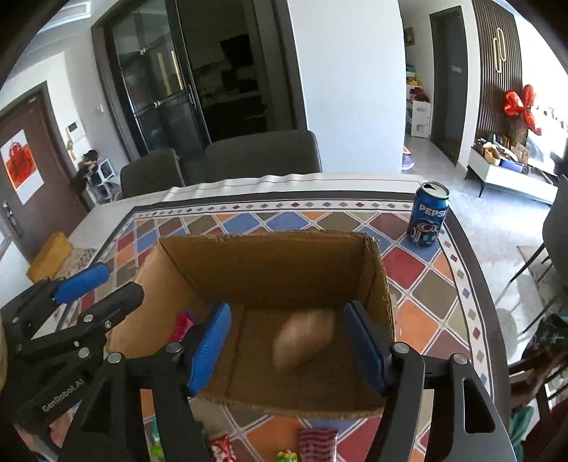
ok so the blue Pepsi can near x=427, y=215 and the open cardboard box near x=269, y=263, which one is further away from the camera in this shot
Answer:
I think the blue Pepsi can.
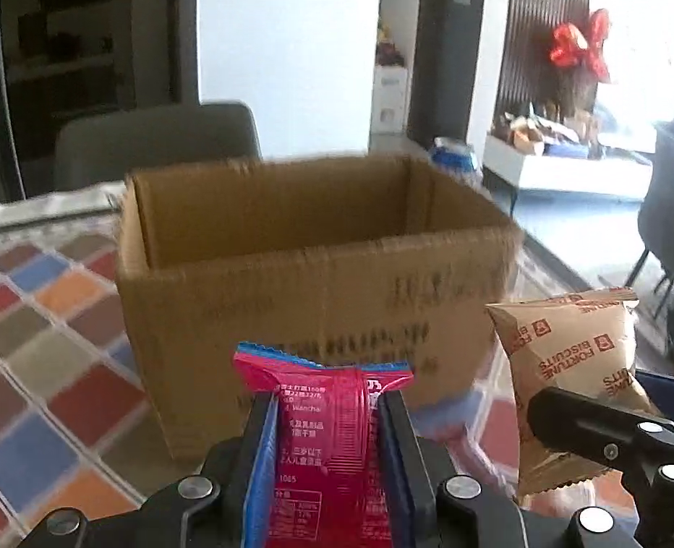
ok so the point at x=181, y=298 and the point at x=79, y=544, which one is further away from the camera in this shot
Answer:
I think the point at x=181, y=298.
